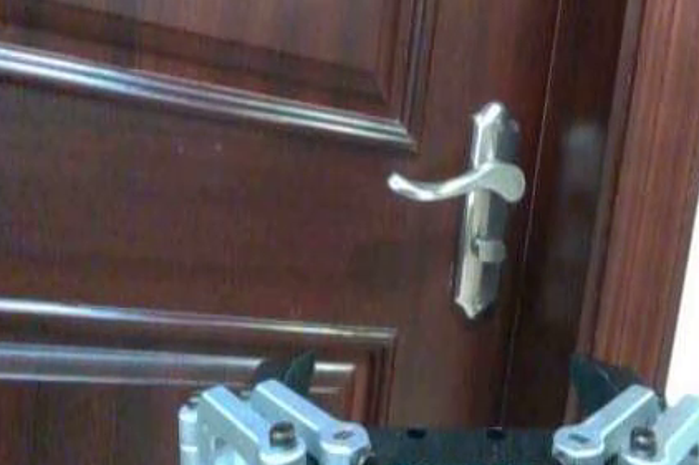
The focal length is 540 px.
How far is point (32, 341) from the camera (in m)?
0.41
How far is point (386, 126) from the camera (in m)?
0.45
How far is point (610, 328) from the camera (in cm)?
40.4
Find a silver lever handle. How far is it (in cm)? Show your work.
Pixel: (499, 177)
Endpoints: (388, 182), (524, 182)
Size in the image = 524 − 388 = 136 px
Actual size ≈ 11.5 cm
Distance = focal length × actual size ÷ size in the image = 540 × 11.5 ÷ 136 = 45.7 cm
